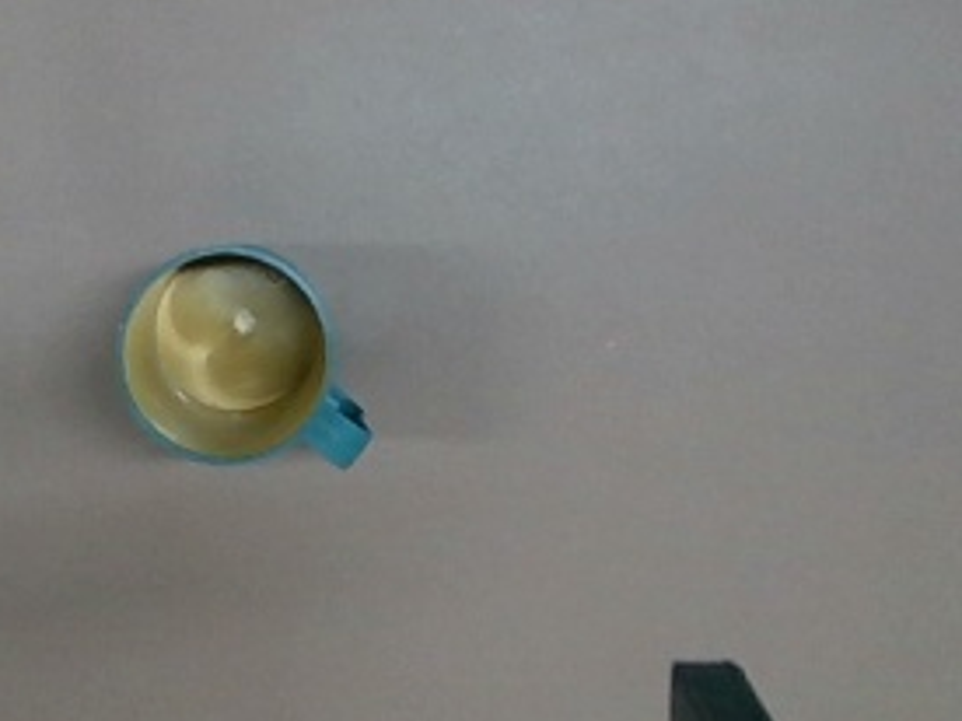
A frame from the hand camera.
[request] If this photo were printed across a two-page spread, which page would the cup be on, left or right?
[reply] Left.
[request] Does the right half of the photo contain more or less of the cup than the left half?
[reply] Less.
